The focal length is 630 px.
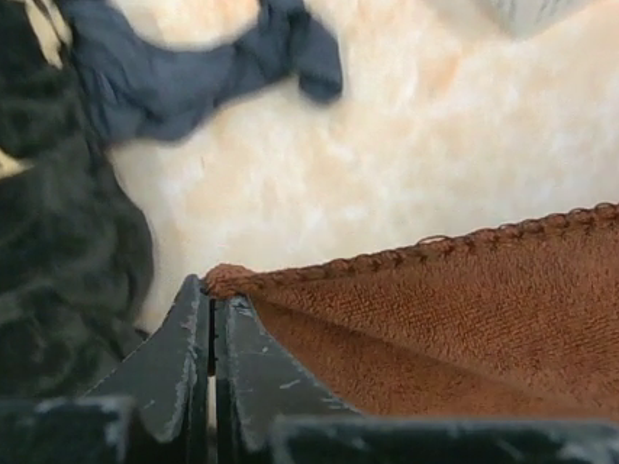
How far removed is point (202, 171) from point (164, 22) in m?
0.178

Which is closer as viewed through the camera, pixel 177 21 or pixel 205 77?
pixel 205 77

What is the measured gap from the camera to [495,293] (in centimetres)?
21.4

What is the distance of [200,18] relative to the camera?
60.9 cm

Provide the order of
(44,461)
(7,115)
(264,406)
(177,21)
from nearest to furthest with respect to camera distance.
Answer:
1. (44,461)
2. (264,406)
3. (7,115)
4. (177,21)

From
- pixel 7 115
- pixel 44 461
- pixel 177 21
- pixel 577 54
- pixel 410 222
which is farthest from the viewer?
pixel 177 21

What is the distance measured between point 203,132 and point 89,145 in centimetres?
11.7

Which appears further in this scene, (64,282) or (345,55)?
(345,55)

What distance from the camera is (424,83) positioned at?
0.566 metres

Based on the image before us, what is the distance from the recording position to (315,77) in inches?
21.30

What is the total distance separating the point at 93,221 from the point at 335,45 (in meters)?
0.265

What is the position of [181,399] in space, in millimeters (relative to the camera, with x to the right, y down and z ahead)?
(-16, 21, 78)

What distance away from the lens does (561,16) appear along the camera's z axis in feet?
1.893

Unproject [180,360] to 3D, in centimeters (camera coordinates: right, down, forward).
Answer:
(-2.0, 1.9, 9.3)

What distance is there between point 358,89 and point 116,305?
0.952 ft

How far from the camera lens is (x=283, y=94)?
0.571m

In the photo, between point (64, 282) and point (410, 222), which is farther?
point (410, 222)

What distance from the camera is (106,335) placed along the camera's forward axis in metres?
0.406

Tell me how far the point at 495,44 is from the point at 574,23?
6.9cm

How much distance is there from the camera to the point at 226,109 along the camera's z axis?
0.569 m

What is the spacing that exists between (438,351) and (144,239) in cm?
31.0

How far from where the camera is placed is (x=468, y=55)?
573mm

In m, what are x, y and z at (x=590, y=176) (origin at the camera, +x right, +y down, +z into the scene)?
(0.217, -0.044, 0.527)
